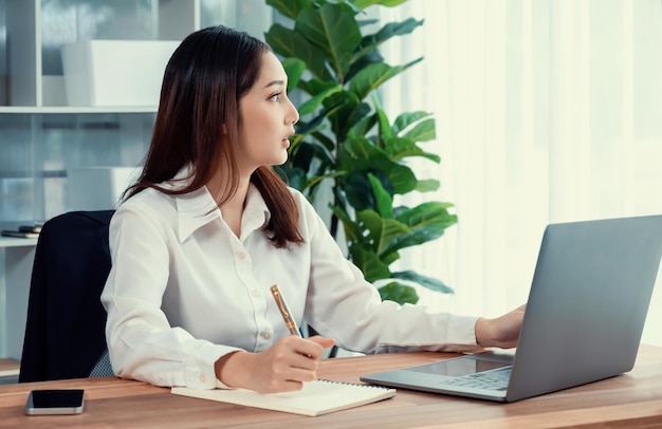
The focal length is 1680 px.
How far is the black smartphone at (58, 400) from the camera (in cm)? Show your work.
Edge pixels: (26, 403), (84, 402)
True span parallel to the image plane ≈ 8.0 cm
Apparent span = √((84 - 26)² + (403 - 402)²) = 58 px
Distance = focal length · true span / apparent span = 1680 · 8.0 / 58 = 231.7 cm
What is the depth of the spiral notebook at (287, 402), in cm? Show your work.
Edge pixels: (172, 389), (394, 395)
True span parallel to the image plane ≈ 31.1 cm
Apparent span = √((394 - 172)² + (395 - 389)²) = 222 px
Distance = focal length · true span / apparent span = 1680 · 31.1 / 222 = 235.4 cm
